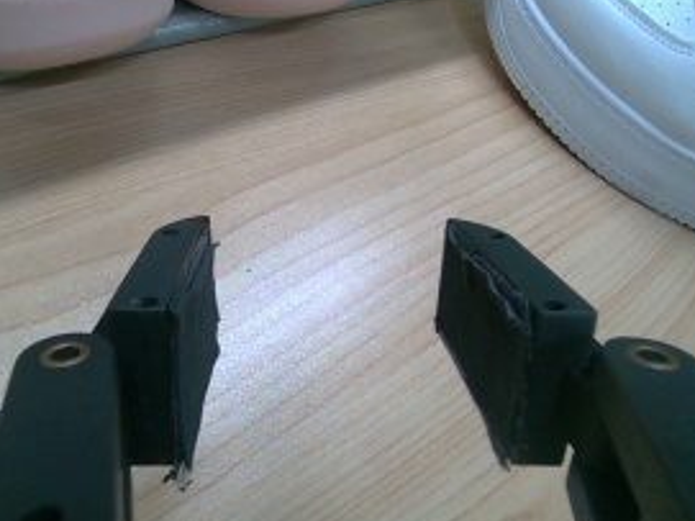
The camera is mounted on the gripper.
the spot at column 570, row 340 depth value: 8.0 cm
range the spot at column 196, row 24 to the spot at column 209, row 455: 15.9 cm
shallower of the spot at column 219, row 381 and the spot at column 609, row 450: the spot at column 609, row 450
